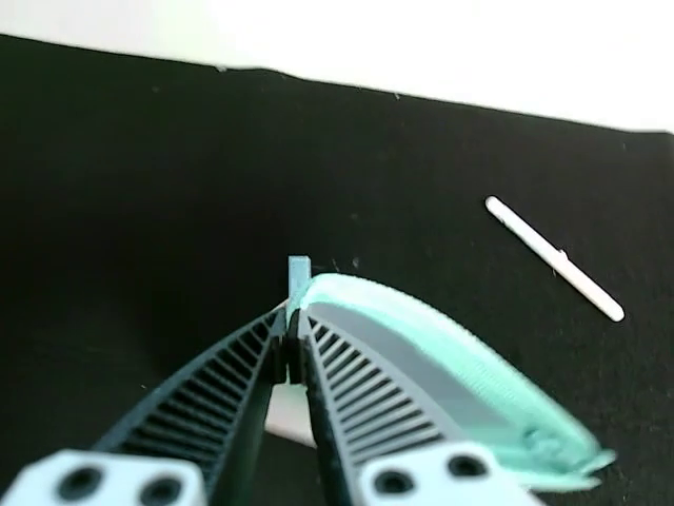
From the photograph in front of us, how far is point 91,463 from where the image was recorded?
72 millimetres

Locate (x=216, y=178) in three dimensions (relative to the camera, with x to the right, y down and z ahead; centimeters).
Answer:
(-8.6, -5.3, 37.5)

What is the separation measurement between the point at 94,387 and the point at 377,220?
22.6 centimetres

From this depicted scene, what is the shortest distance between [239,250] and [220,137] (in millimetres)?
104

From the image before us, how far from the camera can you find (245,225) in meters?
0.359

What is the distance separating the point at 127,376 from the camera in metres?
0.304

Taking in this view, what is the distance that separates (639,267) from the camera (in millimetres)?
392

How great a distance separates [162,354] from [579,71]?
0.432 metres

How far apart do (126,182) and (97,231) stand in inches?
1.81

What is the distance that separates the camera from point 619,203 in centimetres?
41.1

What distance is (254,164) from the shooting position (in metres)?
0.381

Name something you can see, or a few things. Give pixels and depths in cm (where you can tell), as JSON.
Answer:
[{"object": "pouch", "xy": [441, 363]}, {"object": "white pen", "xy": [552, 259], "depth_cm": 38.5}]

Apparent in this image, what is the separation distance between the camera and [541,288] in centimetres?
37.8

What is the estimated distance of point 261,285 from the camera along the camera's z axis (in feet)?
1.107

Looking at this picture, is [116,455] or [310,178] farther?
[310,178]

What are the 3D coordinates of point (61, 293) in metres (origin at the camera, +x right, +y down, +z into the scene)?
(-0.187, 0.033, 0.340)

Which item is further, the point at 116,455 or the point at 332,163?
the point at 332,163
